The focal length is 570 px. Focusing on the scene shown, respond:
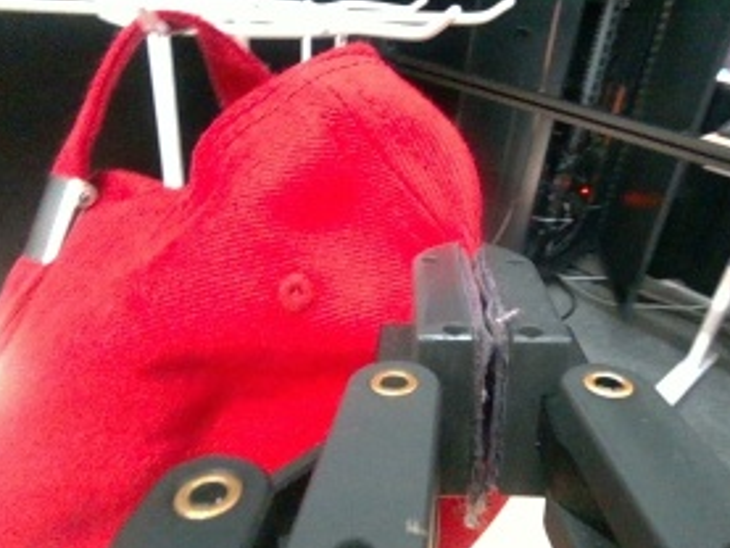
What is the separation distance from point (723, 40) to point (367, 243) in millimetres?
1622

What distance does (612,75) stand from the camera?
6.396ft

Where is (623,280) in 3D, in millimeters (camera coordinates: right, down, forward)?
(840, 22, 1798)

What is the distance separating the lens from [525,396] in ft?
0.26

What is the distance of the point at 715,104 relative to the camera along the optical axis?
1.44 metres

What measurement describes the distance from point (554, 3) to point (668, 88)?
52.7 cm

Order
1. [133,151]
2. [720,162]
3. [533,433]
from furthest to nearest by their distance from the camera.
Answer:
1. [133,151]
2. [720,162]
3. [533,433]

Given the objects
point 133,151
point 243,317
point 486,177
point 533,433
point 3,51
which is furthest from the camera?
point 486,177

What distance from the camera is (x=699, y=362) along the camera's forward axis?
1.64 metres

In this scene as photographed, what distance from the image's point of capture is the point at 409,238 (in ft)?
0.39

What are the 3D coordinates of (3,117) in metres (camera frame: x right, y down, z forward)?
(-0.674, -0.295, 1.122)

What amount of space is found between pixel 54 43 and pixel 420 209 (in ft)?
4.06

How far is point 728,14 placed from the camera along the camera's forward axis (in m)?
1.34

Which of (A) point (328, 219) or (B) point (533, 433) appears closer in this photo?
(B) point (533, 433)

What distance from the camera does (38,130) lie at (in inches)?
46.12

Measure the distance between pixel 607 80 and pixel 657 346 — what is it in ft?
3.12

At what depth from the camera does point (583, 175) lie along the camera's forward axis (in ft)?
6.66

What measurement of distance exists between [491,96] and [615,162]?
3.071ft

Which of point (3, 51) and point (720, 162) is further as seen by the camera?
point (3, 51)

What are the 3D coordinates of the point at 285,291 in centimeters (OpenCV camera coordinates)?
(-1.5, 0.3, 11.6)

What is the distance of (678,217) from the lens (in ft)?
6.54

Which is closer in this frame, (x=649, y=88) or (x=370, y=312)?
(x=370, y=312)

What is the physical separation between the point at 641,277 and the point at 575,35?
73.9cm
